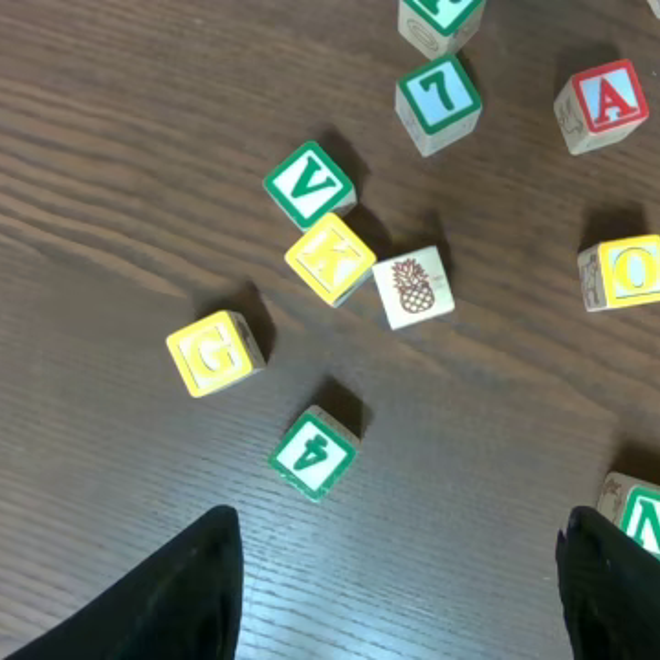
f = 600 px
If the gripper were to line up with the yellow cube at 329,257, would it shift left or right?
left
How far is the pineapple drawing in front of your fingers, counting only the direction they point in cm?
17.7
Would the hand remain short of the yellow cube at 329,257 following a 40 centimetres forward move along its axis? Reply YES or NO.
NO
